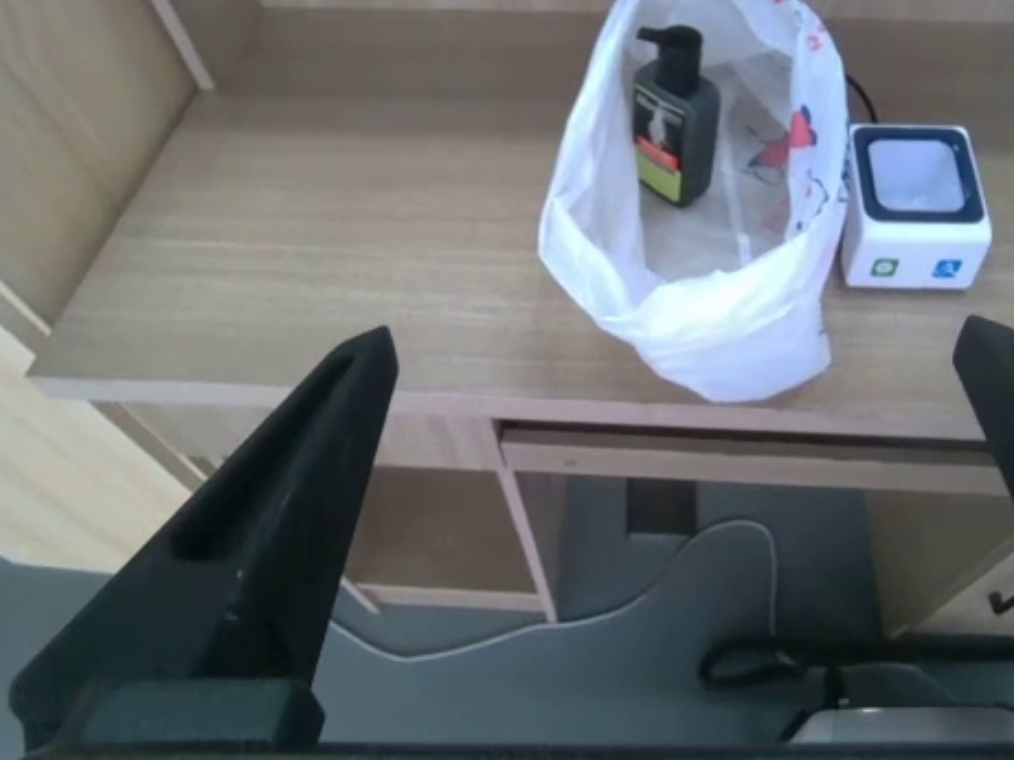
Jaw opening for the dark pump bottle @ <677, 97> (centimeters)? Maybe 6.5 centimeters.
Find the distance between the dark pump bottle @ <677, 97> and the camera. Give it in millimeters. Roughly 525 millimeters from the viewpoint.
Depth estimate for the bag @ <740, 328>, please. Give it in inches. Looks like 17.1 inches.
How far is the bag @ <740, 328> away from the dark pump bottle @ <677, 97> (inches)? About 7.8 inches apart.
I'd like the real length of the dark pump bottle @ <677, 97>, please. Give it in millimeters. 134 millimeters or so.
